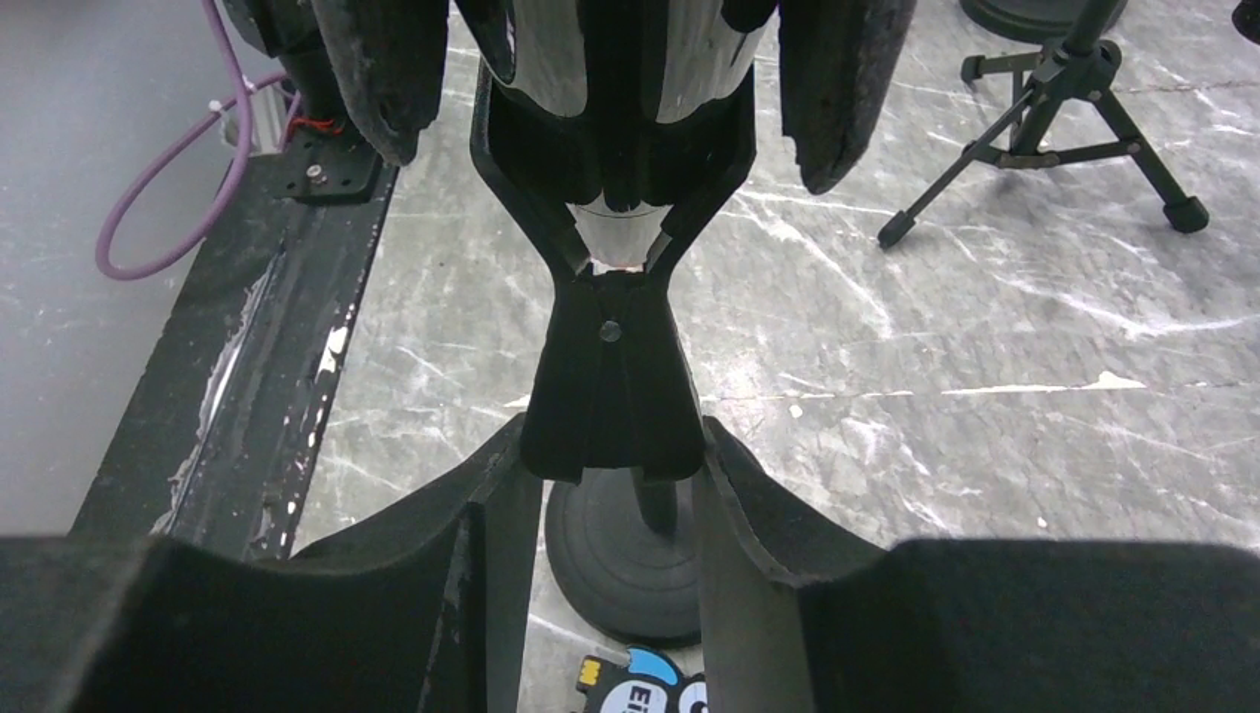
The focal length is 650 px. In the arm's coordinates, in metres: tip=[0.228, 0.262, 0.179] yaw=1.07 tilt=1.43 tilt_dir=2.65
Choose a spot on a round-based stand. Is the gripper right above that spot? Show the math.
Round-based stand: at (623, 563)
Going straight down, the gripper lands at: (616, 434)
Offset right in the picture ≈ -0.016 m
Offset up in the picture ≈ 0.013 m (measured in the arm's xy plane; from this camera angle, the point appears below the landing spot)
Picture right, in the arm's axes = (cos(yaw), sin(yaw)) = (cos(1.07), sin(1.07)) = (0.480, 0.877)
Picture up, in the arm's axes = (-sin(yaw), cos(yaw)) = (-0.877, 0.480)
Move = offset right × picture right + offset up × picture up = -0.016 × (0.480, 0.877) + 0.013 × (-0.877, 0.480) = (-0.019, -0.008) m
New position = tip + move = (0.228, 0.262) + (-0.019, -0.008) = (0.209, 0.254) m
Distance to move = √((-0.019)² + (-0.008)²) = 0.021 m
Lined up (within 0.02 m)? 0.021 ≥ 0.02, so no
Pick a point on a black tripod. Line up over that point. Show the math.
Black tripod: at (1073, 67)
Going straight down, the gripper lands at: (616, 434)
Offset right in the picture ≈ 0.220 m
Offset up in the picture ≈ 0.236 m
Picture right, in the arm's axes = (cos(yaw), sin(yaw)) = (cos(1.07), sin(1.07)) = (0.480, 0.877)
Picture up, in the arm's axes = (-sin(yaw), cos(yaw)) = (-0.877, 0.480)
Move = offset right × picture right + offset up × picture up = 0.220 × (0.480, 0.877) + 0.236 × (-0.877, 0.480) = (-0.101, 0.306) m
New position = tip + move = (0.228, 0.262) + (-0.101, 0.306) = (0.127, 0.568) m
Distance to move = √((-0.101)² + 0.306²) = 0.322 m
Lined up already (within 0.02 m)? 0.322 ≥ 0.02, so no
